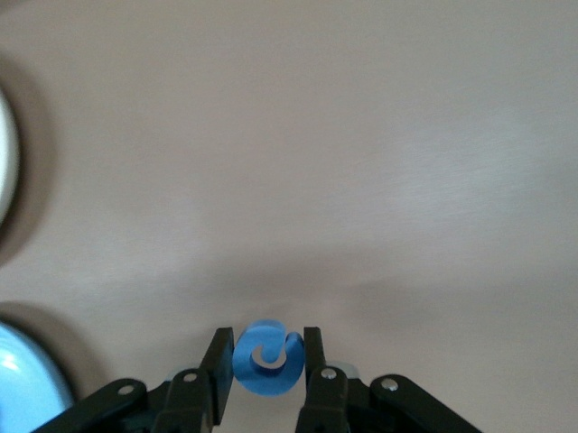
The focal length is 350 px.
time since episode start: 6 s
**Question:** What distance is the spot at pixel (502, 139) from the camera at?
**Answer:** Somewhere near 8.6 inches.

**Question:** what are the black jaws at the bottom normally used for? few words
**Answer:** grasping and holding objects

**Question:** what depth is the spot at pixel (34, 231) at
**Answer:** Approximately 10.8 inches.

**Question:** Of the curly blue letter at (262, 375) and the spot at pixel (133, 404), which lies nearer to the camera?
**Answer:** Should be the spot at pixel (133, 404).

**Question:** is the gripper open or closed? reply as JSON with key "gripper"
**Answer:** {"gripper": "closed"}

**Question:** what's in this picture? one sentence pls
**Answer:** A black two-fingered gripper has a curly blue piece between its fingertips above a plain greyish surface, with a white and a blue rounded object partly in view on the left.

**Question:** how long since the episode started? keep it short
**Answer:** 6 s

